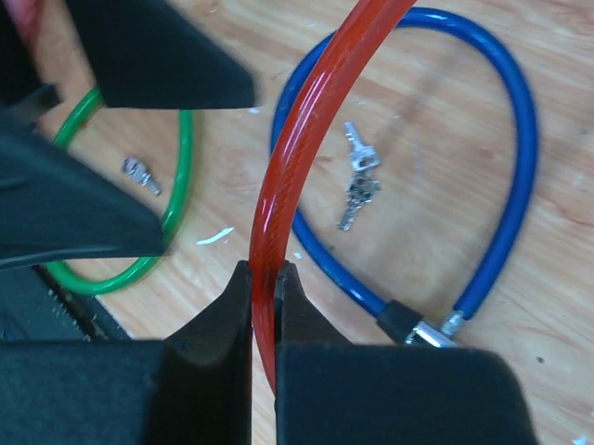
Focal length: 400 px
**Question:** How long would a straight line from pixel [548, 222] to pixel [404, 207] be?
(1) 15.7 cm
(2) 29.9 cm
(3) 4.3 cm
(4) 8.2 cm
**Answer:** (4)

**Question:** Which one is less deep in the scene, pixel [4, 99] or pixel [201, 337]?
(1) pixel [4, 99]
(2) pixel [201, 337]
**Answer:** (2)

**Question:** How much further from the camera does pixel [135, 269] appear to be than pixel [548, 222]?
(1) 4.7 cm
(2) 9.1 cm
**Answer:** (2)

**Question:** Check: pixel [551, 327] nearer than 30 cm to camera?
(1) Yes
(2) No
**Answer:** (1)

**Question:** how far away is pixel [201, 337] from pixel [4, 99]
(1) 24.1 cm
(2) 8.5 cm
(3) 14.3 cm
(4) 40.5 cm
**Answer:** (3)

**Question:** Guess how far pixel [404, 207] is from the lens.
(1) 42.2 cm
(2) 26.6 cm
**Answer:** (2)

